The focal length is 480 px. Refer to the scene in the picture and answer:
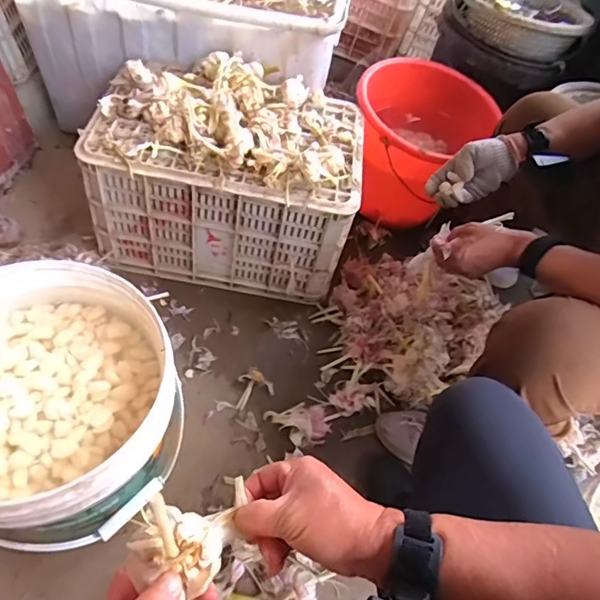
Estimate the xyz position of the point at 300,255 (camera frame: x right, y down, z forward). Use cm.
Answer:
(0.1, -9.0, 97.9)

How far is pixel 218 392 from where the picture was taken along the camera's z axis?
940mm

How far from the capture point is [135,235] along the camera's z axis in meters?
0.983

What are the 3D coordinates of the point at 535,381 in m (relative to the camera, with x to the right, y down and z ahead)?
(0.282, 0.097, 0.579)

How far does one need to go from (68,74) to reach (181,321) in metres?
0.619

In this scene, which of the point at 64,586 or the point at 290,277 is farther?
the point at 290,277

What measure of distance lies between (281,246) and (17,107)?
2.343 feet

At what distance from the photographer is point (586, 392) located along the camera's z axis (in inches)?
22.46

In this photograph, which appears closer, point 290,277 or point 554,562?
point 554,562

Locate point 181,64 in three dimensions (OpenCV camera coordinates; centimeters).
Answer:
(-24.8, -49.5, 101.7)

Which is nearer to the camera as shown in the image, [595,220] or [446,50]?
[595,220]

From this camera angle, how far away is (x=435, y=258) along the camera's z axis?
748 millimetres

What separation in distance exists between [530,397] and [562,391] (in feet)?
0.127

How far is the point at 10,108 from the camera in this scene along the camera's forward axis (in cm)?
109.4

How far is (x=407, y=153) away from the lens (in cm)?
101.7

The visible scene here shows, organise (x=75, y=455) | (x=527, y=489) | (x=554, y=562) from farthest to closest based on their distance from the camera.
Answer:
1. (x=75, y=455)
2. (x=527, y=489)
3. (x=554, y=562)

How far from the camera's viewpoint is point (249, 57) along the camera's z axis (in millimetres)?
990

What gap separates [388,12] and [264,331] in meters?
0.949

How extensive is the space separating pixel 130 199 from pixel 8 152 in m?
0.445

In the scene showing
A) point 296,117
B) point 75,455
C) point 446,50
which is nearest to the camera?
point 75,455

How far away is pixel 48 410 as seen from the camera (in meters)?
0.582

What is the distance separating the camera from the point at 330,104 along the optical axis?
1.007m

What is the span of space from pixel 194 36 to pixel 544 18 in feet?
2.471
